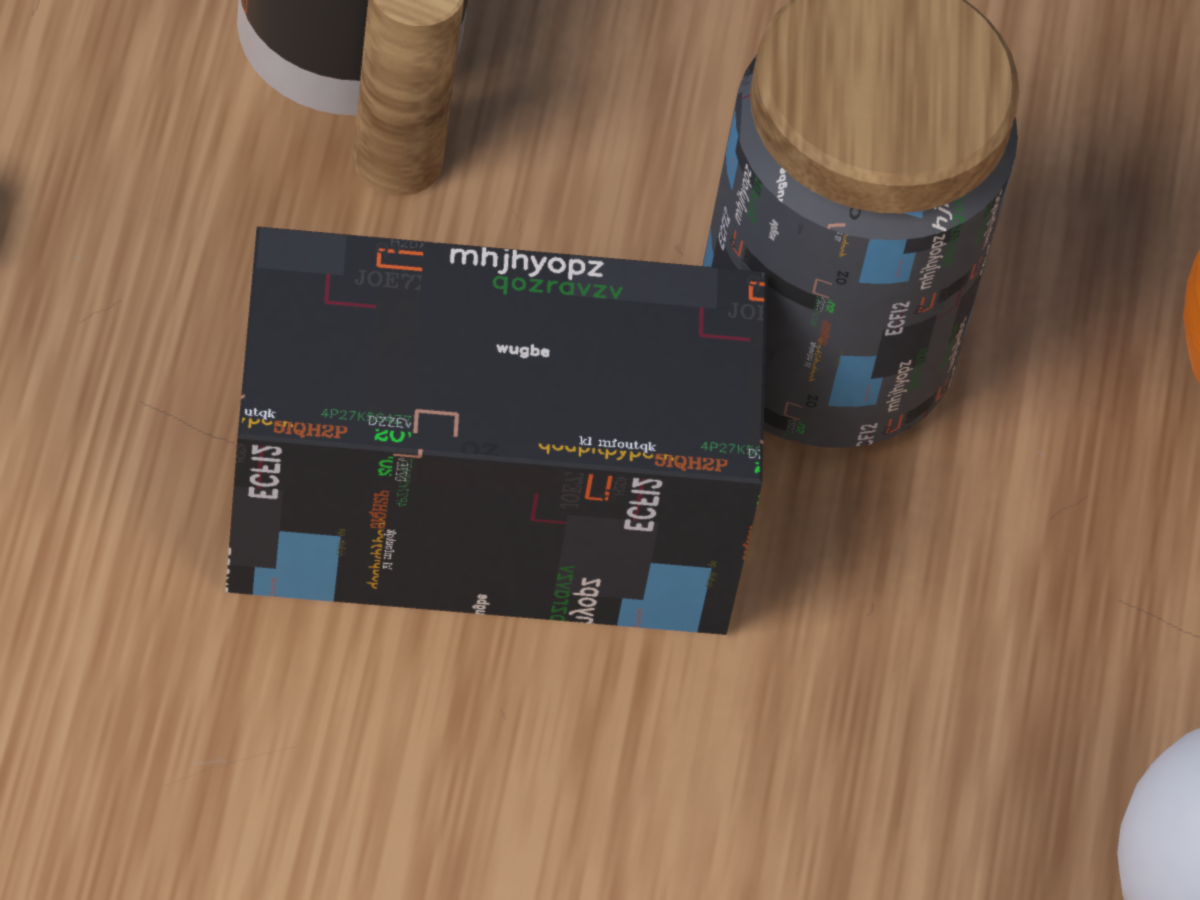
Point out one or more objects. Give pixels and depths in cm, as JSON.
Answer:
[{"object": "box", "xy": [498, 431], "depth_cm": 121.2}]

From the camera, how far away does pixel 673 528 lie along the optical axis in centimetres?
123.0

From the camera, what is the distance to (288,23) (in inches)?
51.97

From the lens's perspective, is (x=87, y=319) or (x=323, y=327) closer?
(x=323, y=327)

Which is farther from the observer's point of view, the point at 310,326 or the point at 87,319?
the point at 87,319

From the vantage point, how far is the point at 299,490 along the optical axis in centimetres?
122.2

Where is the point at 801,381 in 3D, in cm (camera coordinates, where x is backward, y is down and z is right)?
(-127.4, -1.7, 4.9)

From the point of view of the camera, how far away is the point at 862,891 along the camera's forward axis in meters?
1.24

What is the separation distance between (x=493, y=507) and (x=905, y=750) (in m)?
0.12

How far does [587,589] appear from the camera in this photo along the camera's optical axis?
1255mm

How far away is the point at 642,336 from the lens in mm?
1230

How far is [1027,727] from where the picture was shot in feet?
4.15

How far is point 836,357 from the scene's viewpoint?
126.3 centimetres

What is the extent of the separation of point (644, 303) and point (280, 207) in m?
0.13

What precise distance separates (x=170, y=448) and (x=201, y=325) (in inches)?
1.47

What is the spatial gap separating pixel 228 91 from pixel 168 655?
169 mm

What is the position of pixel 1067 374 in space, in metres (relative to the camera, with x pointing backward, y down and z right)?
(-1.323, -0.019, 0.118)
